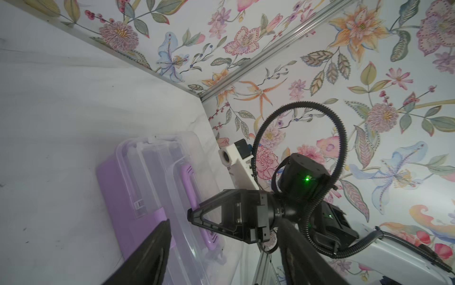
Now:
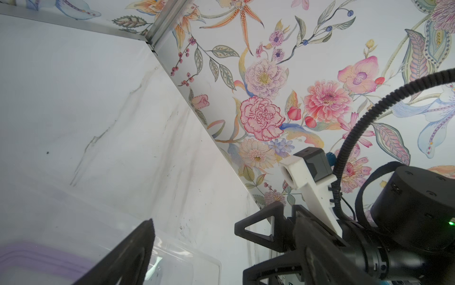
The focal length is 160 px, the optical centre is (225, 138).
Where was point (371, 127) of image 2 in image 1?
[339, 182]
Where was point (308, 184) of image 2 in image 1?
moved
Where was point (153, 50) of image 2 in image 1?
[202, 104]
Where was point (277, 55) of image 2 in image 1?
[279, 123]
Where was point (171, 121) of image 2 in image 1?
[206, 146]
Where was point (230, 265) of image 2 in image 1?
[227, 252]
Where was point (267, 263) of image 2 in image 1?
moved
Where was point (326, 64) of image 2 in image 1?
[309, 135]
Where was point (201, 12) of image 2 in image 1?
[236, 91]
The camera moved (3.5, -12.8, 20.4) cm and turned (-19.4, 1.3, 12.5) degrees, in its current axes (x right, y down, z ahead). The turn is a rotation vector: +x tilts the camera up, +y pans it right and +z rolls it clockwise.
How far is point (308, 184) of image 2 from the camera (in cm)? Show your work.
Match in image 1: it moved, so can't triangulate
Depth by eye ≈ 17.6 cm
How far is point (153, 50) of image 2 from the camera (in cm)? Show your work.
Match in image 1: (202, 104)
Lens distortion: small, but non-square pixels can throw off triangulation
Depth by eye ≈ 53.4 cm
